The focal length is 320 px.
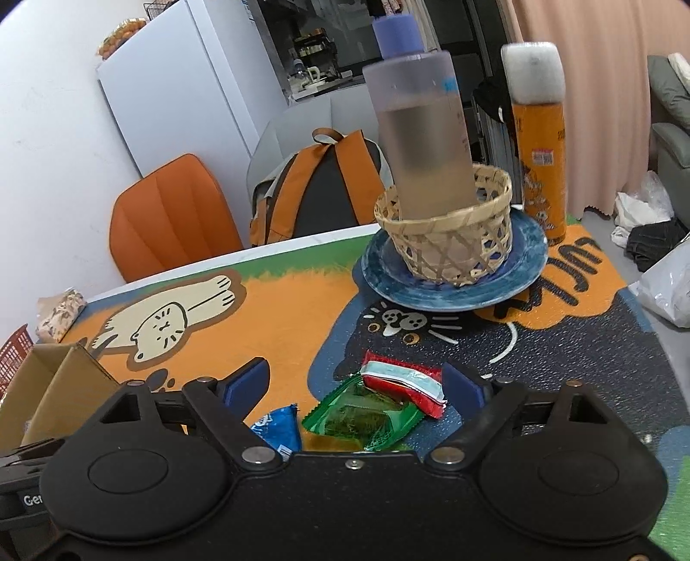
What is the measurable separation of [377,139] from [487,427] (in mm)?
667

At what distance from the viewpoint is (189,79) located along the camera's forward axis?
2.603ft

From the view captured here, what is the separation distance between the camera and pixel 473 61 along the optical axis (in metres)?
2.33

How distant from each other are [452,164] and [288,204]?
509 millimetres

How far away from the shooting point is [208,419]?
6.8cm

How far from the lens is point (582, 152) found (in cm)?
114.8

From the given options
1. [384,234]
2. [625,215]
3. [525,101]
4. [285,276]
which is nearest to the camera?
[525,101]

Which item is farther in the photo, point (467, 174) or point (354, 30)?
point (354, 30)

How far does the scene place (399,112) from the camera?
18.4 cm

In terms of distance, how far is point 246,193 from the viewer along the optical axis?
3.413 feet

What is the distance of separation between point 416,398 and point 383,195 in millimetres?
173

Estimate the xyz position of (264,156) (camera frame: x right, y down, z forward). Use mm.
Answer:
(-233, -333, 773)

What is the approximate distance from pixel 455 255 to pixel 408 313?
69 millimetres

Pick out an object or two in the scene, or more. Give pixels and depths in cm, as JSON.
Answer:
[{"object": "red packet", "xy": [403, 383], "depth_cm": 19.1}, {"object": "green packet", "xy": [365, 416], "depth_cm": 16.9}, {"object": "blue packet", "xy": [278, 427], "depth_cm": 17.7}]

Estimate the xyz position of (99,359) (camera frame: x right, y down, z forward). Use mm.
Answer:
(-383, 113, 362)

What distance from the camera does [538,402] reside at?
0.262 feet

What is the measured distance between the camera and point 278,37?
219.2 centimetres

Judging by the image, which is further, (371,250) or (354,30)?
(354,30)
